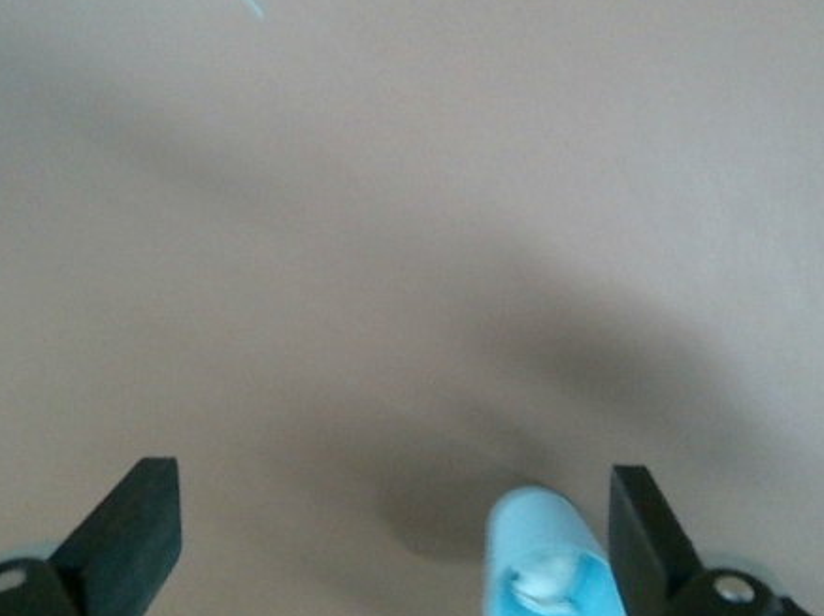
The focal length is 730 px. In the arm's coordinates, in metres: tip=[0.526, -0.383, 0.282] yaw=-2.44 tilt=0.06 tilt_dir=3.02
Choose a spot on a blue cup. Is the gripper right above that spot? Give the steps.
Blue cup: pixel (551, 609)
Spot straight below the gripper: (405, 269)
Gap right in the picture ≈ 0.080 m
Gap up in the picture ≈ -0.196 m
Picture right, in the arm's axes = (cos(yaw), sin(yaw)) = (cos(-2.44), sin(-2.44)) = (-0.764, -0.645)
Picture up, in the arm's axes = (-sin(yaw), cos(yaw)) = (0.645, -0.764)
Move = gap right × picture right + gap up × picture up = 0.080 × (-0.764, -0.645) + (-0.196) × (0.645, -0.764) = (-0.188, 0.098) m
Target = tip + move = (0.526, -0.383) + (-0.188, 0.098) = (0.338, -0.285) m
Distance to move = √((-0.188)² + 0.098²) = 0.212 m
Lined up (within 0.02 m)? 0.212 ≥ 0.02, so no
